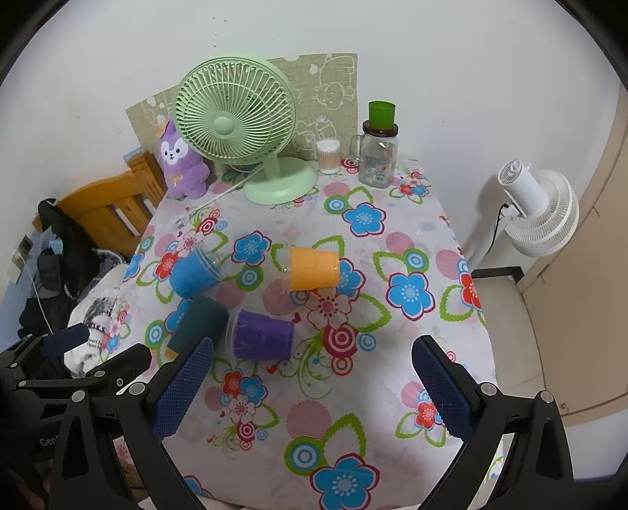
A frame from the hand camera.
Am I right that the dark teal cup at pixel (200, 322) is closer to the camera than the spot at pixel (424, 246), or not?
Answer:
yes
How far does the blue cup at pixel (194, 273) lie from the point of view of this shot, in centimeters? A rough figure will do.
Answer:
Maybe 35 cm.
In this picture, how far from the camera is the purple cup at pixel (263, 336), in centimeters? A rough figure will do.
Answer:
Its depth is about 28 cm.
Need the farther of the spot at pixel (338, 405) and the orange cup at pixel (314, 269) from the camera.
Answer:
My answer is the orange cup at pixel (314, 269).
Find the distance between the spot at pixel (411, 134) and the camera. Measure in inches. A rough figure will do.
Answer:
About 20 in from the camera.
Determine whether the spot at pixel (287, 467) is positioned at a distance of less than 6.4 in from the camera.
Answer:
no
